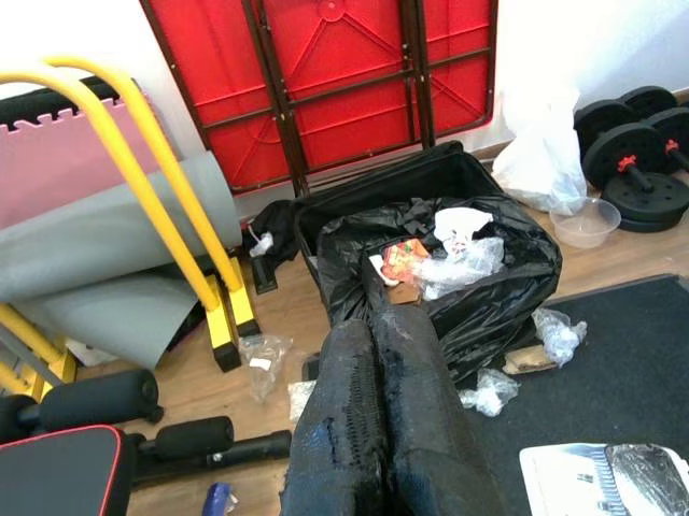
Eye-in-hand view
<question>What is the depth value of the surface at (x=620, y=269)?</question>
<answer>around 43.7 in</answer>
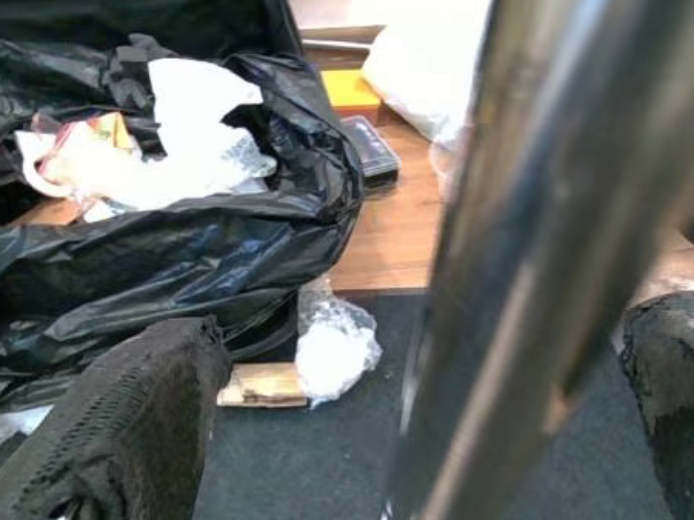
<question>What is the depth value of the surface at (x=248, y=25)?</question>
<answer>around 33.7 in</answer>
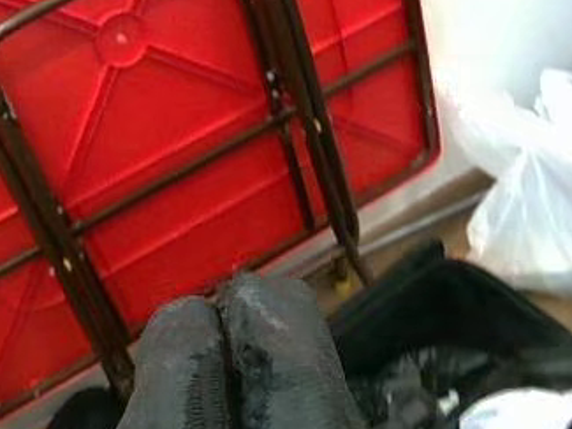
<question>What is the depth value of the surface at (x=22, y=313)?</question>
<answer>around 37.9 in</answer>
